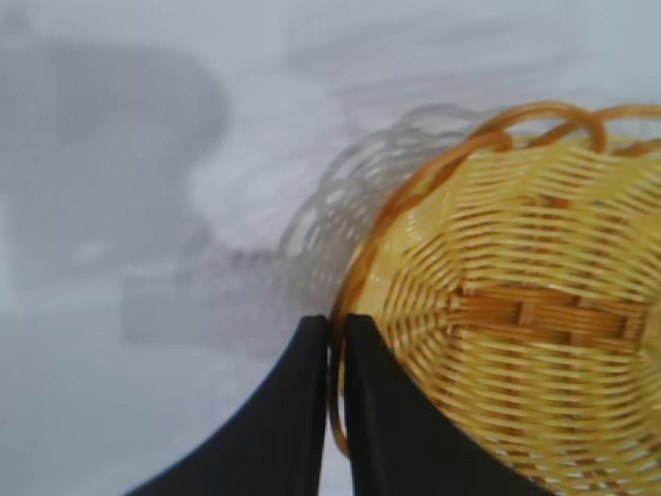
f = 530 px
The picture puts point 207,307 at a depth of 0.170 metres.
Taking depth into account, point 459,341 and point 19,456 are 0.140 metres apart.
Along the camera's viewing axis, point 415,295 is 0.170 metres out.
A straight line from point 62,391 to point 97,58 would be 0.100 metres long.
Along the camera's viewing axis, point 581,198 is 0.176 metres out.
